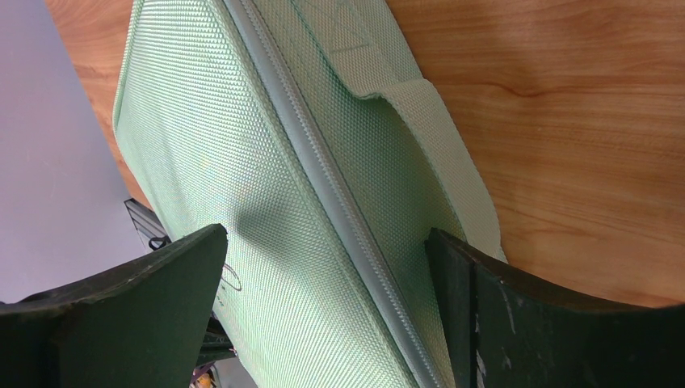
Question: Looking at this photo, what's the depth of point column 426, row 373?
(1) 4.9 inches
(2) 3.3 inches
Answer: (1) 4.9 inches

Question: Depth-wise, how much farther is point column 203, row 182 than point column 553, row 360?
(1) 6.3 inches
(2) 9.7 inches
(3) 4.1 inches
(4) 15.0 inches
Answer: (3) 4.1 inches

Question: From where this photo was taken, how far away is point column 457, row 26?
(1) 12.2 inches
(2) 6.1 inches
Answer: (2) 6.1 inches

